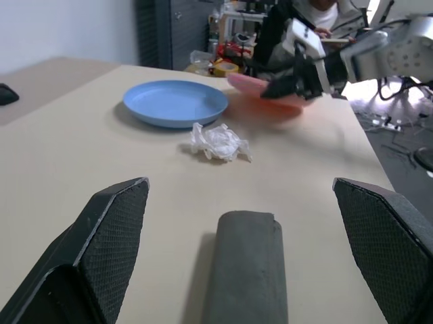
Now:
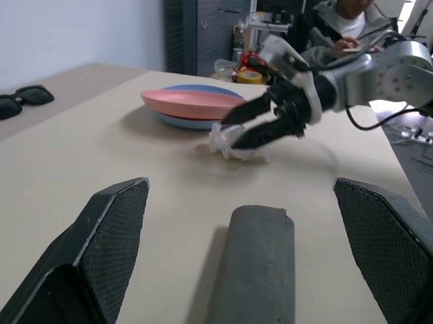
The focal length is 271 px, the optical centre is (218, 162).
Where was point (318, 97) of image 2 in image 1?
moved
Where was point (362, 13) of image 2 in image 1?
[335, 4]
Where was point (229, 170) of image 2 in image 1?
[212, 171]
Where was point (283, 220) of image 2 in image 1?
[272, 225]
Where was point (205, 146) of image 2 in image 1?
[186, 146]
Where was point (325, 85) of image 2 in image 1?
moved
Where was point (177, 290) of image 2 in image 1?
[167, 305]
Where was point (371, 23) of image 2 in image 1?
[343, 14]
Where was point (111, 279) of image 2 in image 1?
on the gripper
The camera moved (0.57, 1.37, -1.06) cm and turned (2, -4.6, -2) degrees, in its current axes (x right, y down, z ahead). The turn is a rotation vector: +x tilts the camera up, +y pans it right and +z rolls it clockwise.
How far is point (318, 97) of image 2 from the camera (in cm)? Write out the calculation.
Same point in image 1: it moved, so can't triangulate
Depth ≈ 32.1 cm
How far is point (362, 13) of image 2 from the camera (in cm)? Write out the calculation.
Same point in image 1: (335, 4)
Lens distortion: small
Without the rotation = (335, 4) rotated by (-2, 4.6, 2) degrees = (365, 15)
Disparity in x = 365 − 362 = 3 px, too small to triangulate
Depth ≈ 115.6 cm
